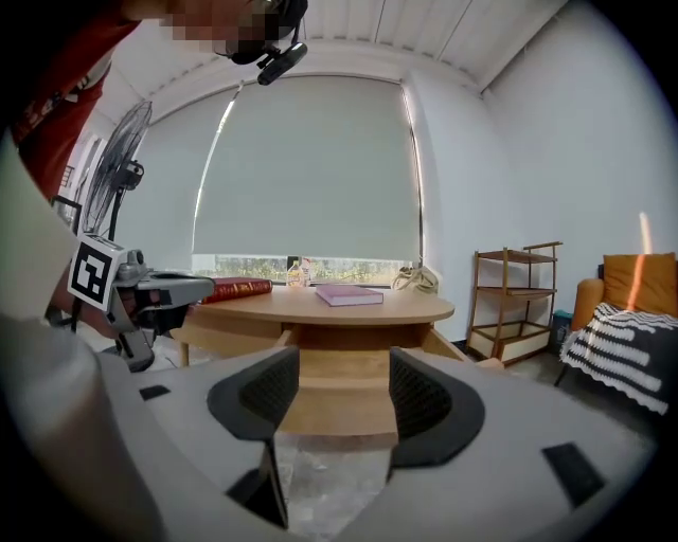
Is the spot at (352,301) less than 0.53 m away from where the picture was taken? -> yes
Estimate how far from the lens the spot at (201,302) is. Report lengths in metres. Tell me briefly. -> 0.314 m, roughly.
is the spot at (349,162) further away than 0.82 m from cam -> yes
